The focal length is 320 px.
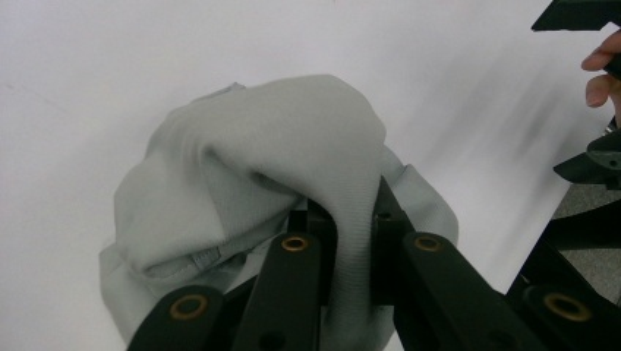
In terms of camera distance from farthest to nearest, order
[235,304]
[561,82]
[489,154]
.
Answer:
[561,82] → [489,154] → [235,304]

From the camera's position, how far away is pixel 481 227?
272 millimetres

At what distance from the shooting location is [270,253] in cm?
7.1

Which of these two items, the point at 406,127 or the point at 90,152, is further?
the point at 406,127

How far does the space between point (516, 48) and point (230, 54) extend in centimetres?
26.9

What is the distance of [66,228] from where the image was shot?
0.225 metres

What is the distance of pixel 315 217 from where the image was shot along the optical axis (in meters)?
0.086

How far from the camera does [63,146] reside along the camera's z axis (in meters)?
0.233

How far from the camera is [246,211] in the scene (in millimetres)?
116

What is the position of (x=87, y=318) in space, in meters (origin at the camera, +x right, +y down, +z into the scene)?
(-0.155, 0.099, 0.219)

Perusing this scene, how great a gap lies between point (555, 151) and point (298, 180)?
1.018 feet

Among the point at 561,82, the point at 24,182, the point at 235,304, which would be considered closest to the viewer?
the point at 235,304

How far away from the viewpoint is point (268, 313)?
54mm

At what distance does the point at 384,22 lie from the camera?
0.946ft

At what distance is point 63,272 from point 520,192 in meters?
0.370

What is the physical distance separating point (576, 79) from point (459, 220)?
192 mm

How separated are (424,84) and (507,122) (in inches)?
3.40

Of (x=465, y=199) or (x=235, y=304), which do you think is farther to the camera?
(x=465, y=199)

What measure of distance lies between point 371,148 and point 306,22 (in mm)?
221

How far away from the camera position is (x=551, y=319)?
55 millimetres

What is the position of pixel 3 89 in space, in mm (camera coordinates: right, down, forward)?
(-226, -63, 233)

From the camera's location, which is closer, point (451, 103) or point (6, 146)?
point (6, 146)

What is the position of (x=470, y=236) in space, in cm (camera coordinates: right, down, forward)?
(13.6, 5.1, 26.9)
